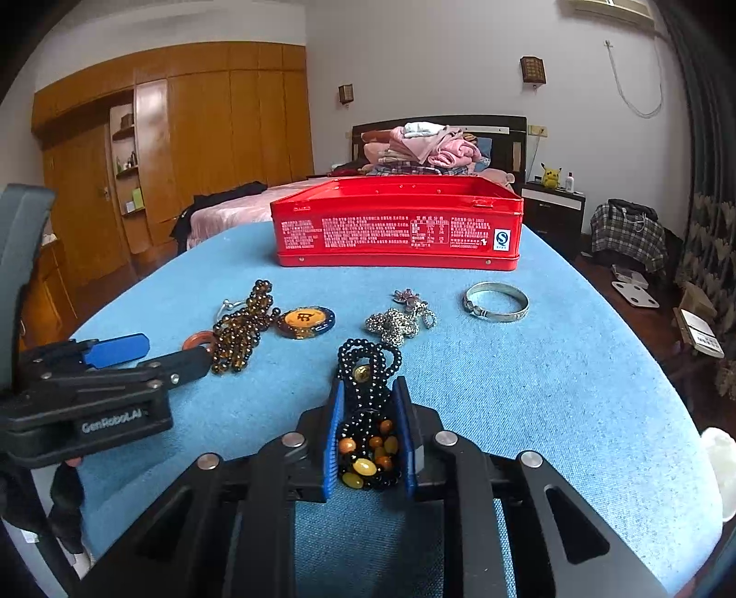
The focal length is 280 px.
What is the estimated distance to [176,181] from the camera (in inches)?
88.46

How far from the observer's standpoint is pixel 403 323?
157mm

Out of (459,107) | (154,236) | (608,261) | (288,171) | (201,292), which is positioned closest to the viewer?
(201,292)

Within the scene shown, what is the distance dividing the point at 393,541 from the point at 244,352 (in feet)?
0.403

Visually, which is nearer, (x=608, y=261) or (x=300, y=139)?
(x=608, y=261)

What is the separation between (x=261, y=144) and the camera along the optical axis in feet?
9.242

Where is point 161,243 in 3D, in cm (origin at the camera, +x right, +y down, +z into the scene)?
(-222.2, -75.9, 236.8)

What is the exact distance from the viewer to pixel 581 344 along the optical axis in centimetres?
13.9

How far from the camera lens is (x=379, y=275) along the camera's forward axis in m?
0.244

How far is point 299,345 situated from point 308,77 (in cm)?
423.5

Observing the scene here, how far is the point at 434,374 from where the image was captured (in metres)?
0.136

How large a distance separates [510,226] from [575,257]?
6.201 ft

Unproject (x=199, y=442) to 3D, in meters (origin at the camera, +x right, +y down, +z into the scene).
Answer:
(-0.077, 0.059, 0.102)

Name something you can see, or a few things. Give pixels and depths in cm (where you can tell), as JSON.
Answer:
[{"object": "blue counter", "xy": [552, 391], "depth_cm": 11.3}, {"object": "black bead necklace", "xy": [368, 368]}]

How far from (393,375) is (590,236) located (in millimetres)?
2342

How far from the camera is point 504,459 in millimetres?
65

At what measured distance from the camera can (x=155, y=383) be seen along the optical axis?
84 mm

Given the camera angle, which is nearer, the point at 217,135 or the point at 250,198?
the point at 250,198
